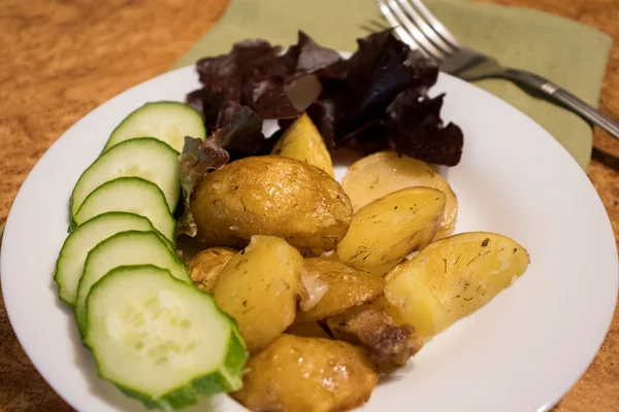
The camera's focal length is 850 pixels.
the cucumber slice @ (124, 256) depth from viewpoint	34 centimeters
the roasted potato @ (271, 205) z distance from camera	37 centimeters
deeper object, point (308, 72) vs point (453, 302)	Point (308, 72)
